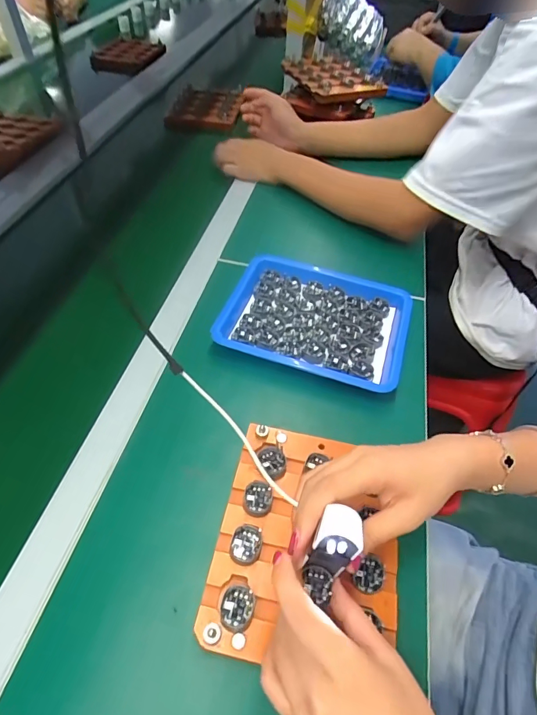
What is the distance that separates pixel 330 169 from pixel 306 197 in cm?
6.3

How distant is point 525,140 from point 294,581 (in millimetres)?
525

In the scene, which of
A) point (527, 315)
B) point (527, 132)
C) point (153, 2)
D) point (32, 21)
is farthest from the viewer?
point (153, 2)

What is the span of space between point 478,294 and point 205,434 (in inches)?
20.69

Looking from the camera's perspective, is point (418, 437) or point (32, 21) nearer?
point (418, 437)

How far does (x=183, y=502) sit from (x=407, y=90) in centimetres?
103.2

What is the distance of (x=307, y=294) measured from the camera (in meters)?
0.54

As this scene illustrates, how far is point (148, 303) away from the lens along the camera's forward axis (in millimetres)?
1229

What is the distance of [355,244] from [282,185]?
6.32 inches

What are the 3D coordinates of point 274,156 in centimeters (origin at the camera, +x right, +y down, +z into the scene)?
(0.9, -32.3, 66.1)

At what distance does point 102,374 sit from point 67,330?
0.17 meters

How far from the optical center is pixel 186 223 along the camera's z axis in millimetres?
1068

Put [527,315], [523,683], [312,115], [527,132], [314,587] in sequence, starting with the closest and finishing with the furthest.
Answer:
[314,587], [523,683], [527,132], [527,315], [312,115]

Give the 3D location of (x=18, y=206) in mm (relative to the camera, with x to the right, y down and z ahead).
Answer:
(-513, -310, 841)

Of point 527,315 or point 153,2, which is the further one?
point 153,2

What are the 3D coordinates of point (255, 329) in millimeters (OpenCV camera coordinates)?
(-16, -34, 494)

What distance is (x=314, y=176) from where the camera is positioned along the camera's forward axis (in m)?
0.65

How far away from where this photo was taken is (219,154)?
0.72 meters

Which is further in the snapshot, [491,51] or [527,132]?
[491,51]

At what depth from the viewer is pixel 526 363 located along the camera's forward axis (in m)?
0.69

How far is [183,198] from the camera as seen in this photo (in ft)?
3.38

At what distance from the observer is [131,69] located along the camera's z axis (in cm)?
110.8

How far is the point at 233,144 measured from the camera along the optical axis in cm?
70.1
